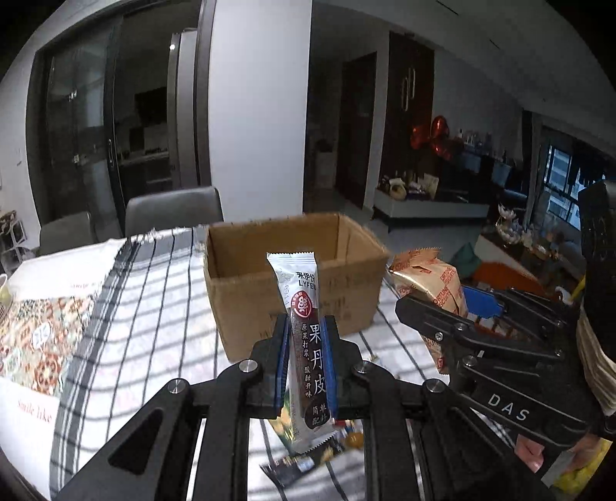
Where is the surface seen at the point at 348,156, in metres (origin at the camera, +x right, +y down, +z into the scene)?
(0.612, -1.500, 3.095)

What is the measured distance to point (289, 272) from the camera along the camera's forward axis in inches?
4.79

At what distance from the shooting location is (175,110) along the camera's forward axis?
3.842 ft

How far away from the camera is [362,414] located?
64 mm

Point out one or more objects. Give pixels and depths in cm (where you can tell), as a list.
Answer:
- patterned mat (38, 339)
- black-and-white checked cloth (154, 308): 39.1 cm
- open cardboard box (245, 308): 26.4 cm
- long dark fruit-leather bar (304, 332): 11.1 cm

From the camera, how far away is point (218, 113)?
3.634 feet

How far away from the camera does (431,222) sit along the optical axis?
8.665 ft

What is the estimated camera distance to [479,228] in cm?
280.3

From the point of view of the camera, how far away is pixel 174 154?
4.448ft

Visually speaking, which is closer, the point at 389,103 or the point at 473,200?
the point at 389,103

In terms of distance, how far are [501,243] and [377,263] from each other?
1.964 metres

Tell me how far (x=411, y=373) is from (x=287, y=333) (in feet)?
0.976

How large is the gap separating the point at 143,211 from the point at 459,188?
3508mm

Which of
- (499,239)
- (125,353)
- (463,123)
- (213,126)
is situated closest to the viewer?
(125,353)

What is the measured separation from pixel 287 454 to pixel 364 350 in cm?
19.8

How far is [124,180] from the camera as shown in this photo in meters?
2.546

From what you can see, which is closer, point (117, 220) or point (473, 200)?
point (117, 220)

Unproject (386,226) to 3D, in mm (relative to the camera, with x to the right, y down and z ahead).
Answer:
(916, -399, 2533)
